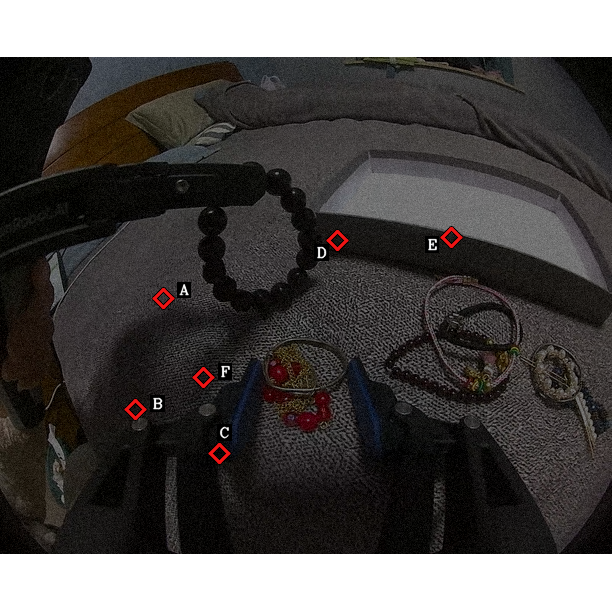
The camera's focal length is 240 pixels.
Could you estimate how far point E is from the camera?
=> 12.2 centimeters
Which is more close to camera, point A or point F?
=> Point F
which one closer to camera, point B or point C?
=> Point C
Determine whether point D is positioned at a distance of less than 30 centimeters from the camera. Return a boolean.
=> True
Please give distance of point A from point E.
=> 24.1 centimeters
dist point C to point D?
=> 16.0 centimeters
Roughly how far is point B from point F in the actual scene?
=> 6.7 centimeters
